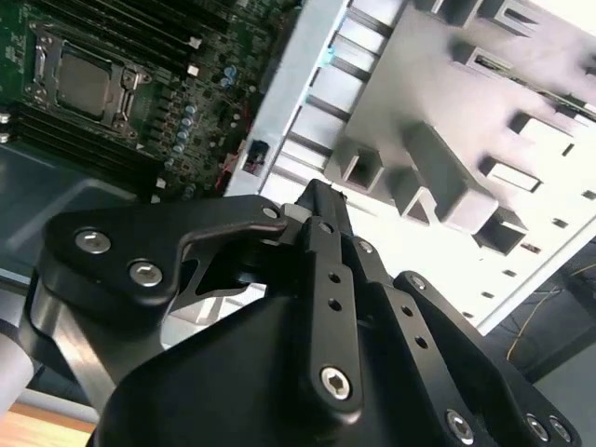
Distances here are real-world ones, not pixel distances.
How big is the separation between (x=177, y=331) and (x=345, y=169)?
195 millimetres

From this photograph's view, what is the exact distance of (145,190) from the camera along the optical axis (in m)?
0.378

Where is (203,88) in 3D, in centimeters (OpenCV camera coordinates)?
(-8.2, -11.6, 32.3)

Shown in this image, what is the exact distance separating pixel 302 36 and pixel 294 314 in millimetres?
128

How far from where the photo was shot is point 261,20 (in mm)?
293

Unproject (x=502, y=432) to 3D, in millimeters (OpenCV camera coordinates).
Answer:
(46, 48, 82)

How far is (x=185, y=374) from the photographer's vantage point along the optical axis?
6.2cm

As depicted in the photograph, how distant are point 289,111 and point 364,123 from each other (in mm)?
183

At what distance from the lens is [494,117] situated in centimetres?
33.7

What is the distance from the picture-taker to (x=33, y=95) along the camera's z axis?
0.328m

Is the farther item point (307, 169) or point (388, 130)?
point (307, 169)

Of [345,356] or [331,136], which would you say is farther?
[331,136]

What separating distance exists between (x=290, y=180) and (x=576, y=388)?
1867 mm

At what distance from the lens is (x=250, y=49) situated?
0.305m

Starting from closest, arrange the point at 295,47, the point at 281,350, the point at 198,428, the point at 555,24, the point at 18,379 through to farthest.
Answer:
1. the point at 198,428
2. the point at 281,350
3. the point at 295,47
4. the point at 555,24
5. the point at 18,379

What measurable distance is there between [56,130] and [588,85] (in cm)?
48.4

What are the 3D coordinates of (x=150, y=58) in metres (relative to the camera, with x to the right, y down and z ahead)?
(-0.124, -0.137, 0.309)

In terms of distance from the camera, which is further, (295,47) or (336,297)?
(295,47)

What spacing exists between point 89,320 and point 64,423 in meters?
1.018

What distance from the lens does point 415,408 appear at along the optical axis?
7.0 centimetres

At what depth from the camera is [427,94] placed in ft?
1.082

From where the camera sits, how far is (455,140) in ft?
1.150

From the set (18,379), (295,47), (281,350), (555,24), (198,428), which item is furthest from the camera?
(18,379)
